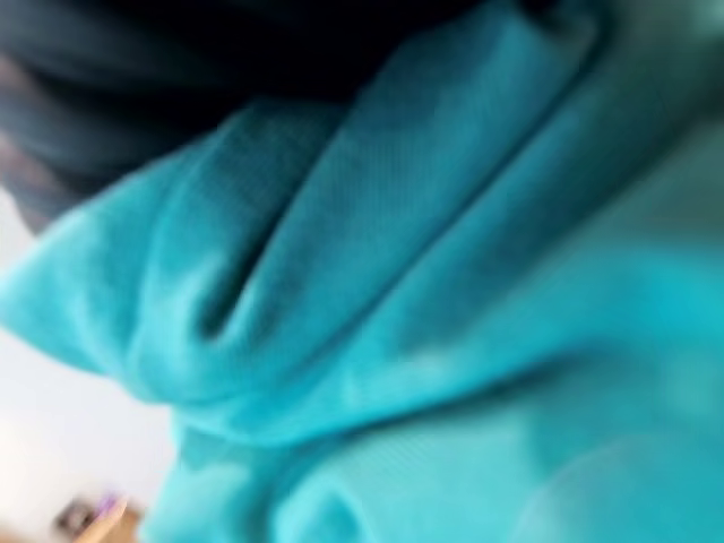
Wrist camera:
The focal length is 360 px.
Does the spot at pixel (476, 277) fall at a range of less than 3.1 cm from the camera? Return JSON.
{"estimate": false}
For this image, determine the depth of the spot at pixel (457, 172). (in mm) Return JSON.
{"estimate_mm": 58}
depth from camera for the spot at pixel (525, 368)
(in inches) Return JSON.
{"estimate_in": 2.5}
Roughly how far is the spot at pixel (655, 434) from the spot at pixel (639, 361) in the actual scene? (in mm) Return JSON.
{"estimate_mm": 12}
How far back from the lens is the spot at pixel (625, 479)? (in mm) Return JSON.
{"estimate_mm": 59}
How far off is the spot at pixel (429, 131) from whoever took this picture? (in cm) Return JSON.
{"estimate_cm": 5.7}
